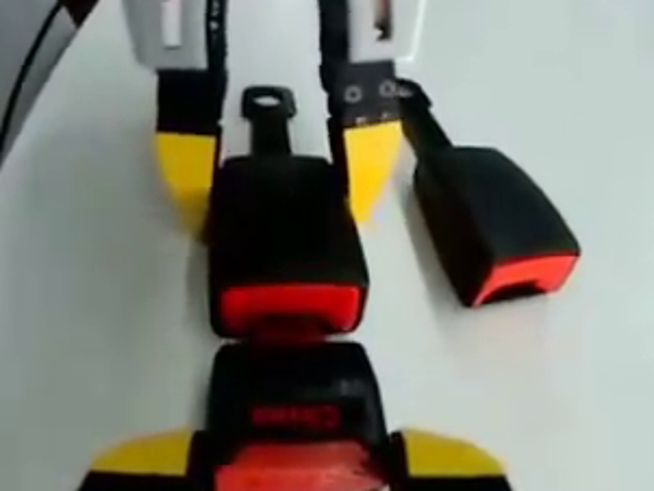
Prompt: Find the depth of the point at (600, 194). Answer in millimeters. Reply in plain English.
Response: Relative to the camera, the point at (600, 194) sits at a depth of 232 millimeters.

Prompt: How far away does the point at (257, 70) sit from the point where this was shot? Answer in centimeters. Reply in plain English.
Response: Seen from the camera, the point at (257, 70) lies at a depth of 26.1 centimeters.

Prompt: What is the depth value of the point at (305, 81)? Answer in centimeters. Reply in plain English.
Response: From the viewpoint of this photo, the point at (305, 81) is 25.8 centimeters away.

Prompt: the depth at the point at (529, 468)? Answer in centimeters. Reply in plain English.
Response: The camera sees the point at (529, 468) at a depth of 13.4 centimeters.

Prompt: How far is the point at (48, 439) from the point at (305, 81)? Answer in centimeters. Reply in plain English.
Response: The Euclidean distance from the point at (48, 439) to the point at (305, 81) measures 22.6 centimeters.

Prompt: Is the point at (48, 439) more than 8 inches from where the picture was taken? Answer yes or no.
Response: No

